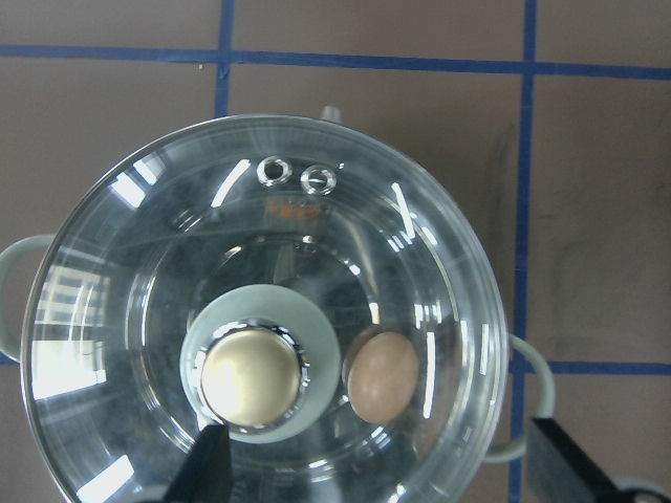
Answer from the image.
The camera is separated from the knob by 0.182 metres.
The real width of the knob is roughly 0.037 metres.
